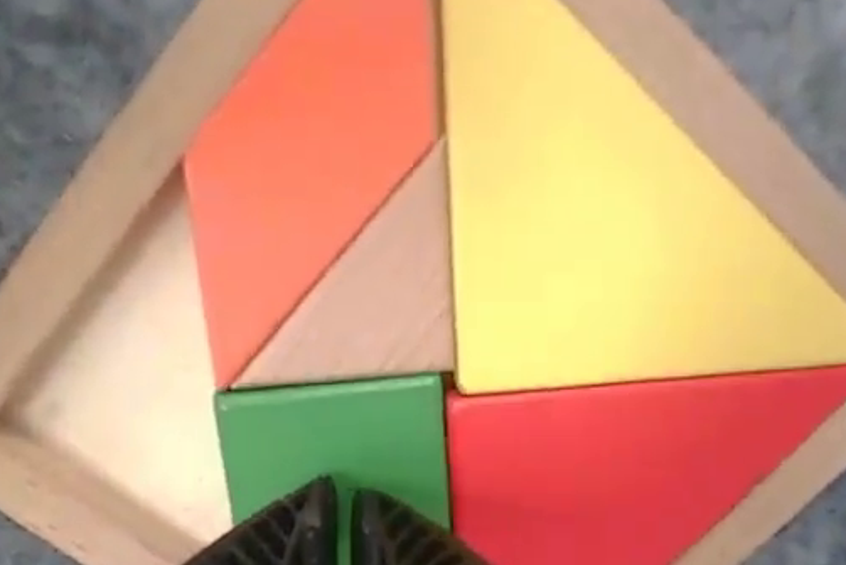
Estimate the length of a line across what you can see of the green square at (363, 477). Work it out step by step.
True span ≈ 3.4 cm
Opposite edges: (227, 490), (447, 470)
Span in the image = √((447 − 227)² + (490 − 470)²) = 221 px
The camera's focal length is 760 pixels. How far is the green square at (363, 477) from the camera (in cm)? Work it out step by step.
Distance = focal length × true span ÷ span in the image = 760 × 3.4 ÷ 221 = 11.7 cm
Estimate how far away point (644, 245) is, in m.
0.11
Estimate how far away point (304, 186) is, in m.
0.11
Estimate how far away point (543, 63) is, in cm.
10.5
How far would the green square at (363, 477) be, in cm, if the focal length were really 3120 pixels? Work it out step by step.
Distance = focal length × true span ÷ span in the image = 3120 × 3.4 ÷ 221 = 48.0 cm
